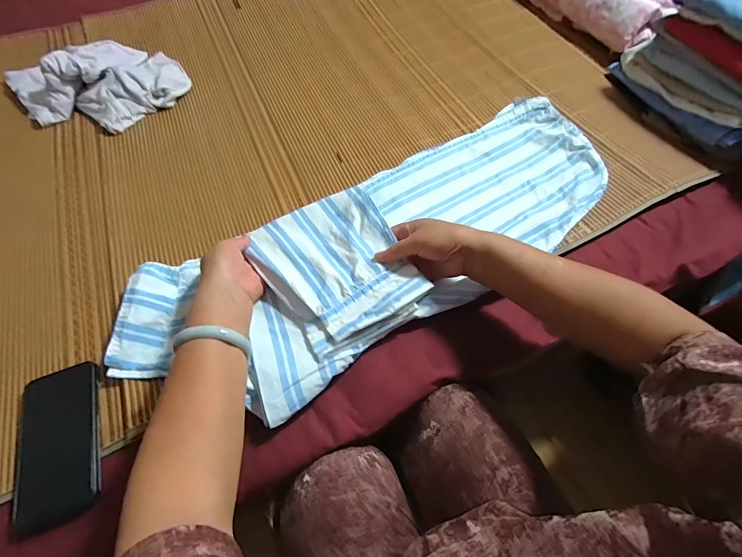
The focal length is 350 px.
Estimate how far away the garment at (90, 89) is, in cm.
65.8
